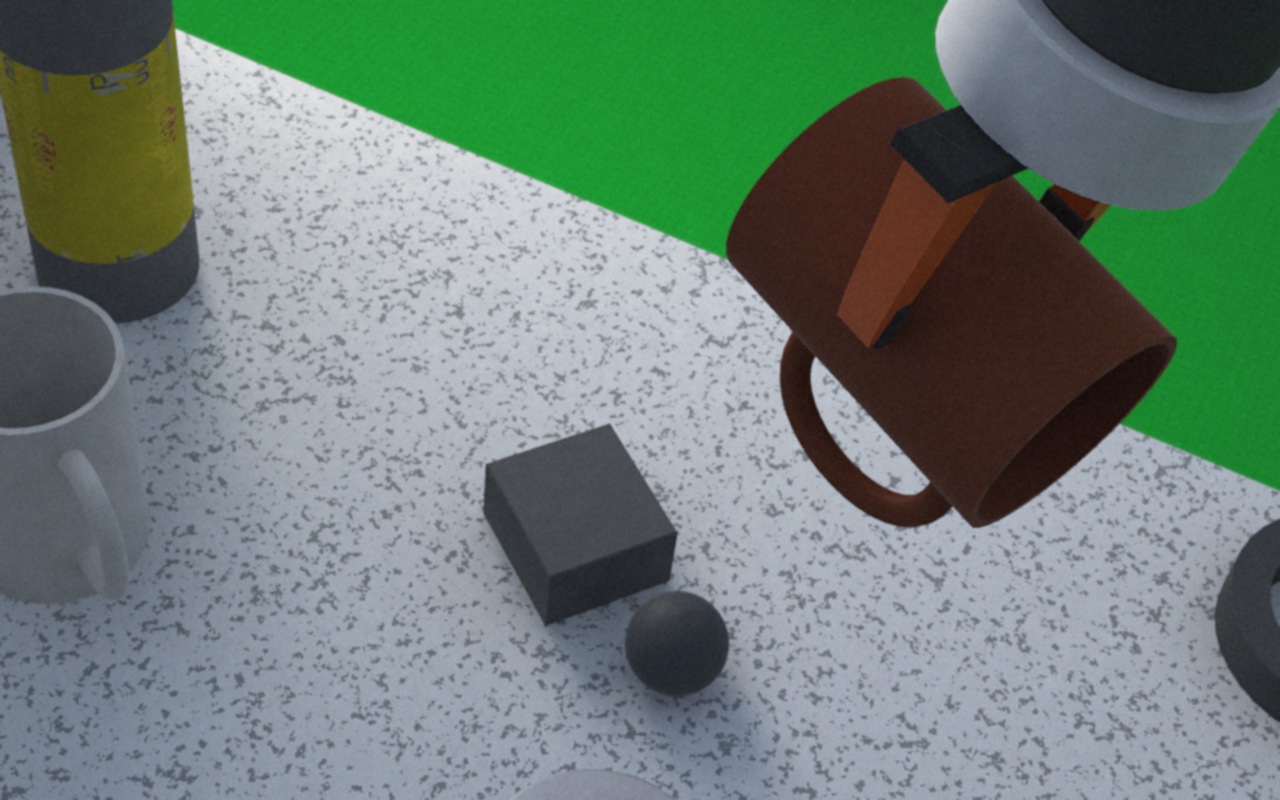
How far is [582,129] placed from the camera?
6.525 ft

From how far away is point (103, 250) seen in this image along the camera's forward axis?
0.91m

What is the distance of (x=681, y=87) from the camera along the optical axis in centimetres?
204.3

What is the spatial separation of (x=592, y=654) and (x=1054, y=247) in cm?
35.6

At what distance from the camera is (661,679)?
815mm

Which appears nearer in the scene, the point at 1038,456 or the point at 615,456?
the point at 1038,456

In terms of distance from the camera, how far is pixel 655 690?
82.4 centimetres

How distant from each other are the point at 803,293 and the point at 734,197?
54.55 inches

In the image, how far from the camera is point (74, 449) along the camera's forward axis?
30.59 inches

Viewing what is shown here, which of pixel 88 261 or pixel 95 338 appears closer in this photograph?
pixel 95 338

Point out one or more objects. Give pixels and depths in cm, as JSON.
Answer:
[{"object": "mug", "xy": [960, 333], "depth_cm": 54.3}]

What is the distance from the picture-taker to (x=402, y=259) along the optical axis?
0.99m

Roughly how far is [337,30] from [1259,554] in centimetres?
137.3

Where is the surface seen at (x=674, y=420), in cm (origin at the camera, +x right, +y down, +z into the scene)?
(1.6, 0.9, 93.6)

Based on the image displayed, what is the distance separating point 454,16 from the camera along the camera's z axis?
2.08 metres

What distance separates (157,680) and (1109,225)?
134.5 cm

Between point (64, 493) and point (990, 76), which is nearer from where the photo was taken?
point (990, 76)

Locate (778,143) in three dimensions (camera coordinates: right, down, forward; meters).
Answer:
(0.136, -0.252, 2.001)
